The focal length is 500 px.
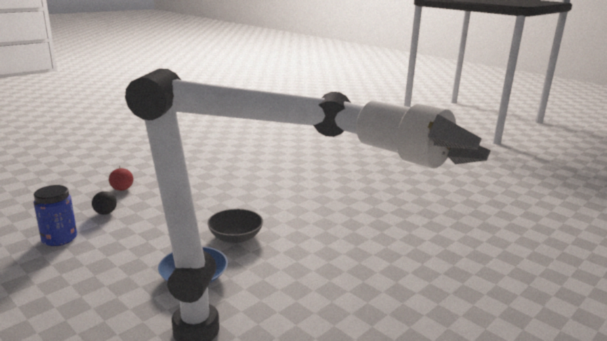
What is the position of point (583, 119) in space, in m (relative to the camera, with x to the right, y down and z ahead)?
(1.159, -0.212, 2.079)

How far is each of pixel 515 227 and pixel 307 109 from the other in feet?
2.32

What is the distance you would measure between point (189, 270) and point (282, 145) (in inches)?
37.59

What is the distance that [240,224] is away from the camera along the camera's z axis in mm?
1157

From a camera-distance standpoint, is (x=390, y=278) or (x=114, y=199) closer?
(x=390, y=278)

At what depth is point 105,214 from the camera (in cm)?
118.3

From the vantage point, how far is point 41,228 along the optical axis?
3.424 ft

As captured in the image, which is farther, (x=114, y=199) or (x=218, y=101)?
(x=114, y=199)

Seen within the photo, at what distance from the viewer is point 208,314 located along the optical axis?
0.82 meters

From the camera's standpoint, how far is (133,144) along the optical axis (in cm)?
164.4

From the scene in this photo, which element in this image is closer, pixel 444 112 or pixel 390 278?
pixel 444 112

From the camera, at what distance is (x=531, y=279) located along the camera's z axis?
1004 mm

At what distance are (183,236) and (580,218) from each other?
100.7 cm

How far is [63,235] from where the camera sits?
1056mm

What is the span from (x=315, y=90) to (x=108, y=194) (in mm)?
1394

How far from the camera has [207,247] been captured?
40.24 inches

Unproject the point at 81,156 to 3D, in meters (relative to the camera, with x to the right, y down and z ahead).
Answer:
(-0.677, -0.042, 1.533)
